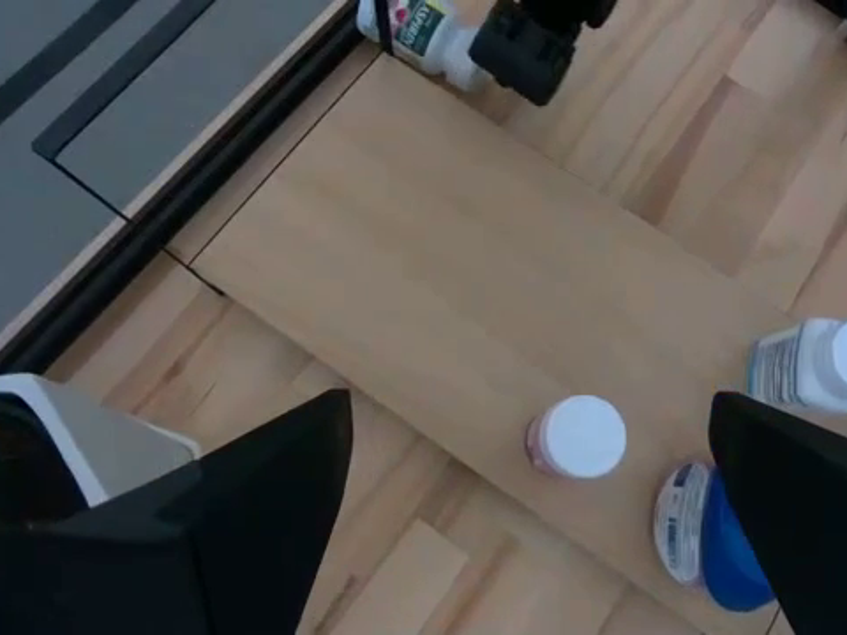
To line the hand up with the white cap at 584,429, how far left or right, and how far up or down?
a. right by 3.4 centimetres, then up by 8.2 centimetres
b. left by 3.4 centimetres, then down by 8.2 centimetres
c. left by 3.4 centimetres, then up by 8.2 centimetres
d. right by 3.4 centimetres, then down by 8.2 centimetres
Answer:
d
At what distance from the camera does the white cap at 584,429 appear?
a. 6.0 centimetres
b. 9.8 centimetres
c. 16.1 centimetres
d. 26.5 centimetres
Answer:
d
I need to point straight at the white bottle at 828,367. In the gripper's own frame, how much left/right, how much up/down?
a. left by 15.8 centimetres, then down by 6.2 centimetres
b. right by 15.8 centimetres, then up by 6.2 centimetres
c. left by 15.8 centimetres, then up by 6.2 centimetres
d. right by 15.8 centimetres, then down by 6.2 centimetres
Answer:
d
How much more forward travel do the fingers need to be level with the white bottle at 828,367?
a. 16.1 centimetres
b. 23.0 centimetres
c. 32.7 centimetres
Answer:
a
